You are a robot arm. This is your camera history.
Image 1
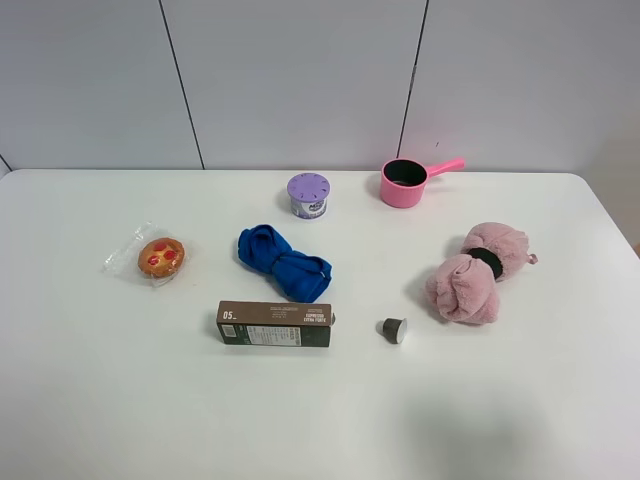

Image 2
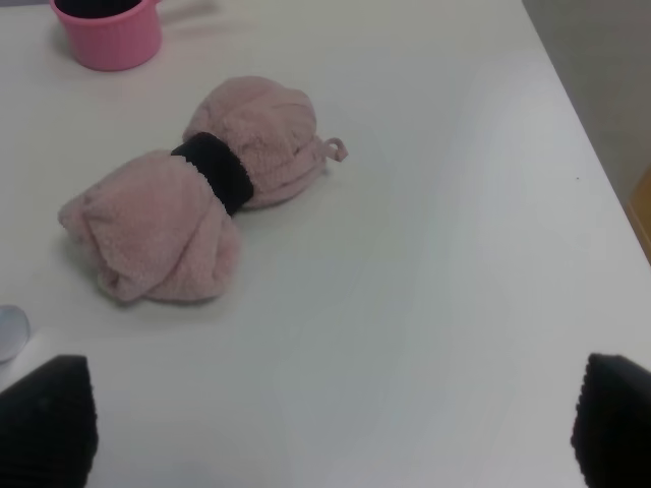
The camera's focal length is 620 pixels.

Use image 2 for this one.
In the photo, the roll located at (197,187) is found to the left of the gripper.
